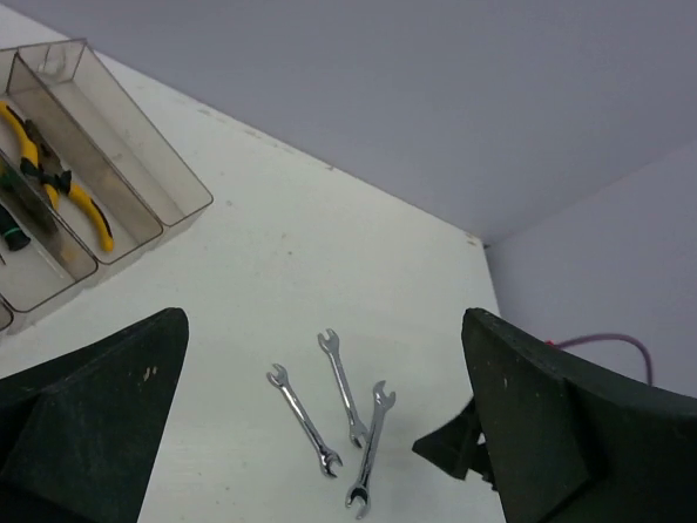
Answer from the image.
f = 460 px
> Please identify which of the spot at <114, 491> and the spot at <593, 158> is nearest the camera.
The spot at <114, 491>.
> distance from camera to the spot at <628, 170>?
892 millimetres.
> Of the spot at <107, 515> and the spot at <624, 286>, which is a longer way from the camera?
The spot at <624, 286>.
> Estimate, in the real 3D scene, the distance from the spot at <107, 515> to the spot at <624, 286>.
937 millimetres.
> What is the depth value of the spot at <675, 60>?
680 millimetres.
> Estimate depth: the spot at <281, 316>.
586 millimetres.
